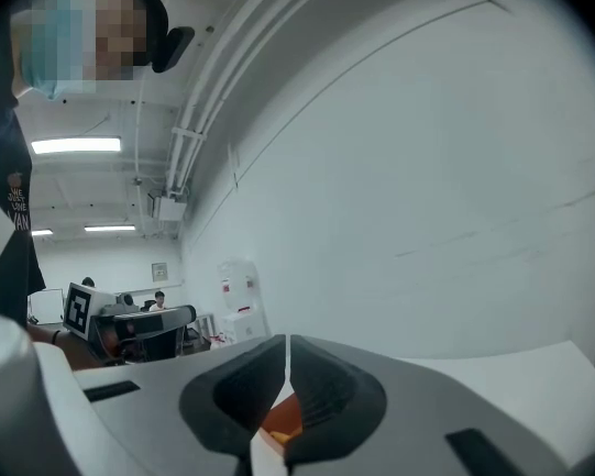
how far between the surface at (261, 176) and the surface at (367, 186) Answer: 90.8 centimeters
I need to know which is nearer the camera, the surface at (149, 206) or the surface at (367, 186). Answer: the surface at (367, 186)
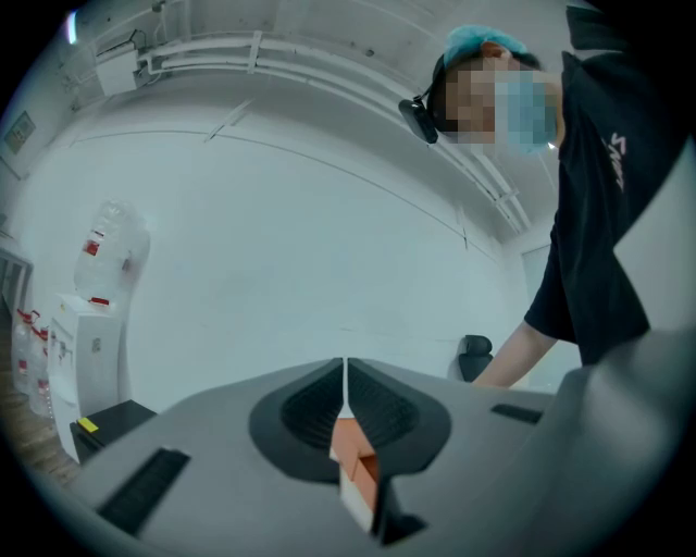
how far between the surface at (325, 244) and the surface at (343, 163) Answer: 73.5 centimeters
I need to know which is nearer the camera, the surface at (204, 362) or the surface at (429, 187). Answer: the surface at (204, 362)
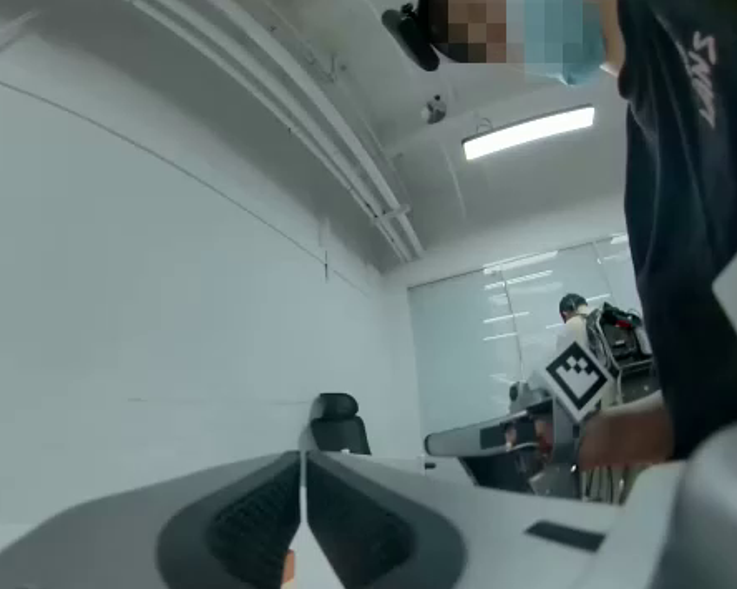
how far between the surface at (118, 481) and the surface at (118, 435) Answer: 15.9 centimeters
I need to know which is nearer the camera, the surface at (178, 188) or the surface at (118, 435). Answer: the surface at (118, 435)
